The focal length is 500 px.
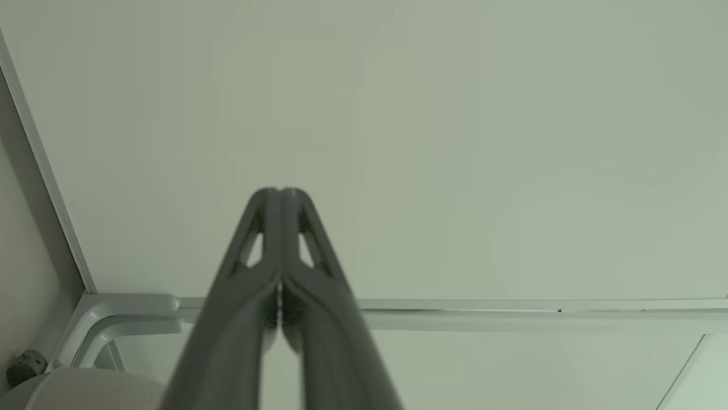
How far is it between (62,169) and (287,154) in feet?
1.18

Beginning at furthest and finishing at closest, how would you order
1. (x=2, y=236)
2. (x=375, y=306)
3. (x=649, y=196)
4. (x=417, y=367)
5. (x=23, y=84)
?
(x=417, y=367) > (x=375, y=306) > (x=649, y=196) > (x=2, y=236) > (x=23, y=84)

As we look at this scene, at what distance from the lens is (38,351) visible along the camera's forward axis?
0.81m

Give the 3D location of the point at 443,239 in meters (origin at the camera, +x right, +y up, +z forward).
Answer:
(0.127, -0.054, 0.844)

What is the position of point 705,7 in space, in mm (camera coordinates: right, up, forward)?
(391, 230, 629)

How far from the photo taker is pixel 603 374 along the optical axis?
108.4cm

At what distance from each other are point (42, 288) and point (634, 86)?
3.190ft

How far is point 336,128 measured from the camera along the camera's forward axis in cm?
70.2

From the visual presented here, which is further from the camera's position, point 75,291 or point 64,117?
point 75,291

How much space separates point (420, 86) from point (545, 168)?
0.745ft

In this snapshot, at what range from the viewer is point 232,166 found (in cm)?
72.8

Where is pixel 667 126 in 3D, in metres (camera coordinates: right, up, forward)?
(0.397, 0.106, 0.727)

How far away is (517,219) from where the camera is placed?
823 mm

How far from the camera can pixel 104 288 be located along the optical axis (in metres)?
0.87

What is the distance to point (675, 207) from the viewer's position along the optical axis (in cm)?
81.9

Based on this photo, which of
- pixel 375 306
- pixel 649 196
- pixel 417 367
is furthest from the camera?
pixel 417 367

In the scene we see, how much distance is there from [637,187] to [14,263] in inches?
38.07

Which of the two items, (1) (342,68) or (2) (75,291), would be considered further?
(2) (75,291)

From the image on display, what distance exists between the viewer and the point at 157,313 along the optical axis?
89.5cm

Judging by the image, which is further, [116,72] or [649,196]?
[649,196]

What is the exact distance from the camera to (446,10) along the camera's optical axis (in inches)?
23.98

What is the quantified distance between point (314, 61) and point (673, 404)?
1033 mm

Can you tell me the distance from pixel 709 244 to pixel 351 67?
639mm
